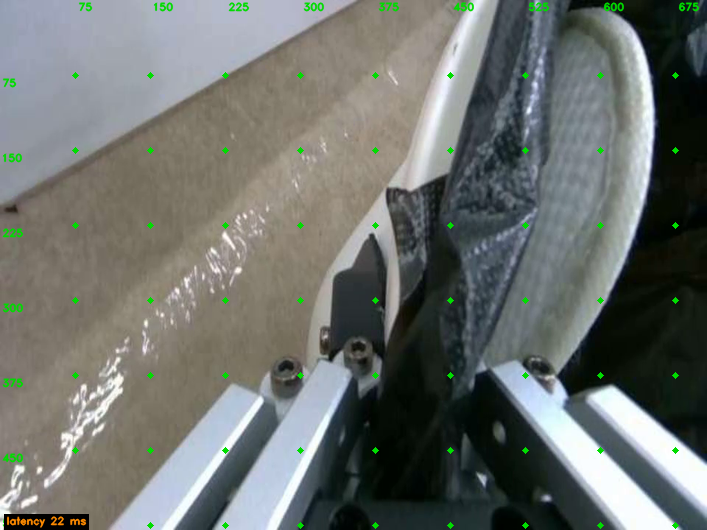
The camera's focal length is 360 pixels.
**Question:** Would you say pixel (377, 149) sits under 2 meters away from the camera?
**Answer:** yes

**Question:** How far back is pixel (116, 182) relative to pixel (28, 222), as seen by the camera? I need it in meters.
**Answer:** 0.065

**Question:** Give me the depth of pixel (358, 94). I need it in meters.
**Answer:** 0.810

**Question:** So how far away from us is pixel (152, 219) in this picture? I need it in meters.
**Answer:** 0.486

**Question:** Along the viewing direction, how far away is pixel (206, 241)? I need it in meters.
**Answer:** 0.510

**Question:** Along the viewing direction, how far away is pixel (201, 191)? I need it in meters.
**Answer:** 0.537

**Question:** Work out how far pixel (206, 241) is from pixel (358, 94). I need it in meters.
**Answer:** 0.455

